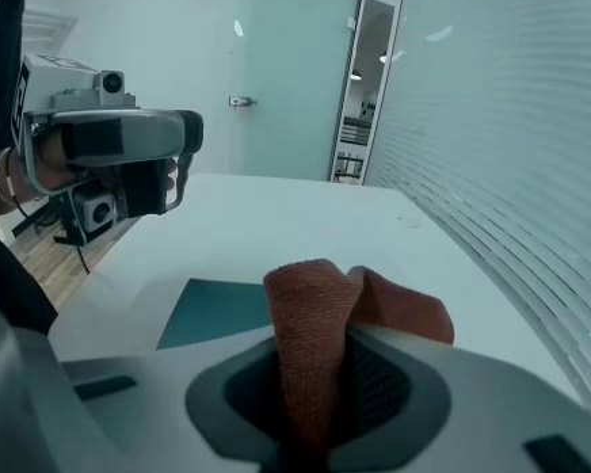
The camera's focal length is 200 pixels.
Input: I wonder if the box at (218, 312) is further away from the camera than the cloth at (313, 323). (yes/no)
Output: yes
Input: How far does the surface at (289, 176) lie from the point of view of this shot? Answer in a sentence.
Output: From where the picture was taken, the surface at (289, 176) is about 1825 mm away.
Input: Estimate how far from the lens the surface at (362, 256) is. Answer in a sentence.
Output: From where the picture was taken, the surface at (362, 256) is about 291 mm away.
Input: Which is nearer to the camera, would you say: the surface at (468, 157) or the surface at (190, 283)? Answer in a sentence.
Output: Comparing the surface at (468, 157) and the surface at (190, 283), the smaller distance from the camera belongs to the surface at (190, 283).
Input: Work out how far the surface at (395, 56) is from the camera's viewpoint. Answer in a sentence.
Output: The distance between the camera and the surface at (395, 56) comes out to 560 mm.
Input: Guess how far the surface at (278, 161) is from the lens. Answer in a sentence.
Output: From the viewpoint of this photo, the surface at (278, 161) is 1740 mm away.
